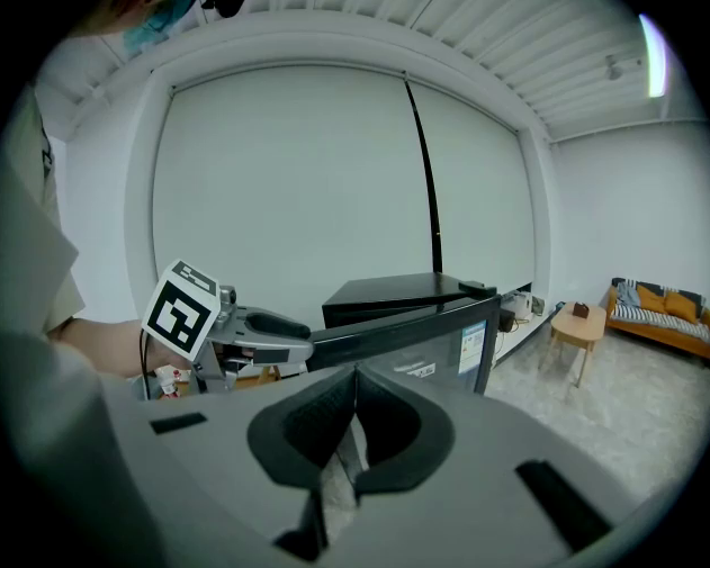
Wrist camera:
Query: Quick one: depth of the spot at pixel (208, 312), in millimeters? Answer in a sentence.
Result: From the viewpoint of this photo, the spot at pixel (208, 312) is 129 mm away.
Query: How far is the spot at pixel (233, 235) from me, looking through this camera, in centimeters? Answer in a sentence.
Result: The camera sees the spot at pixel (233, 235) at a depth of 77.6 cm.
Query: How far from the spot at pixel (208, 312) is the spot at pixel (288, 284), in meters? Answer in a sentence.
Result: The distance separating the spot at pixel (288, 284) and the spot at pixel (208, 312) is roughly 0.800 m.
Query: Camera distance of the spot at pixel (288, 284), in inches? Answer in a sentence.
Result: Looking through the camera, the spot at pixel (288, 284) is about 35.3 in away.
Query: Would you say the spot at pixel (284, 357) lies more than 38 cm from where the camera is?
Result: No
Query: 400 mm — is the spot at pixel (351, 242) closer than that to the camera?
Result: No
